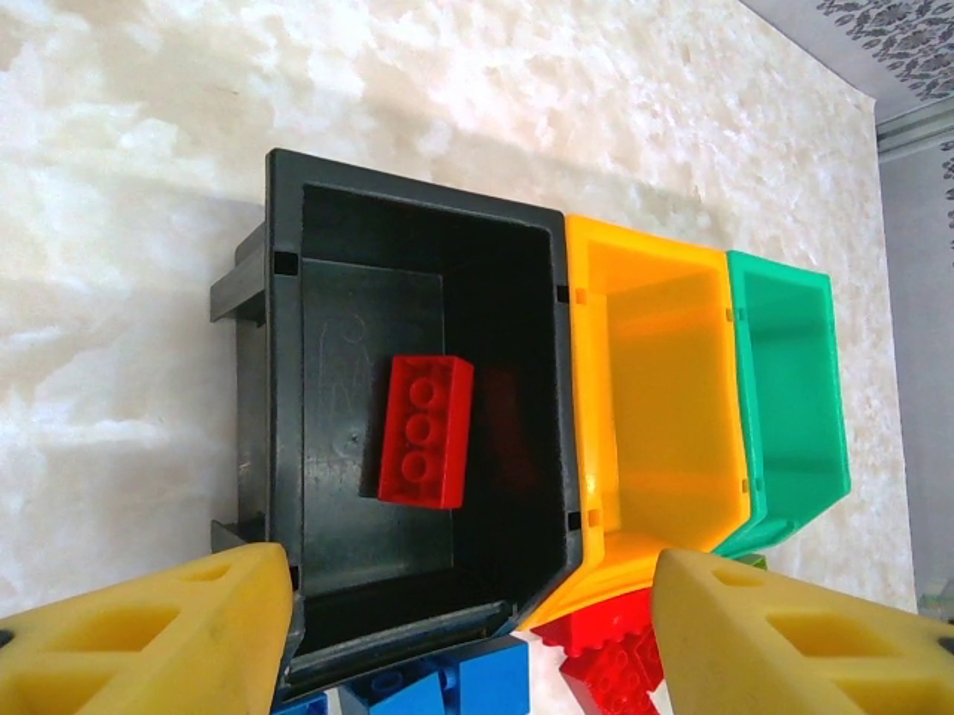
Would the test x > width / 2 evaluate to true for the orange-yellow bin located at column 664, row 483?
yes
Was the camera aimed too far left to have the green bin located at column 786, row 346 centred?
yes
Sliding the camera sideways to get the green bin located at column 786, row 346 out of the shot quickest, which way should it move, right or left?
left
